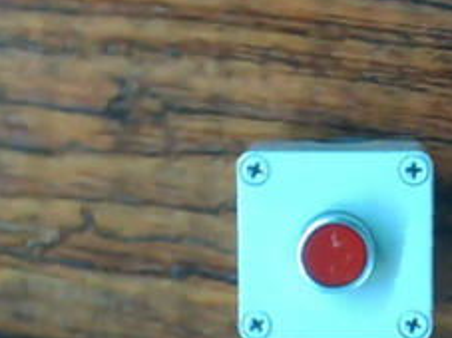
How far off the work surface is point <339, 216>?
0.091 m.
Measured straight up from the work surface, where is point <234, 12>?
0.000 m.
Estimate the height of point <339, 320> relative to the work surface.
0.083 m.
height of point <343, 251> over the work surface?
0.095 m.
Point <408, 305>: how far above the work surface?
0.082 m.
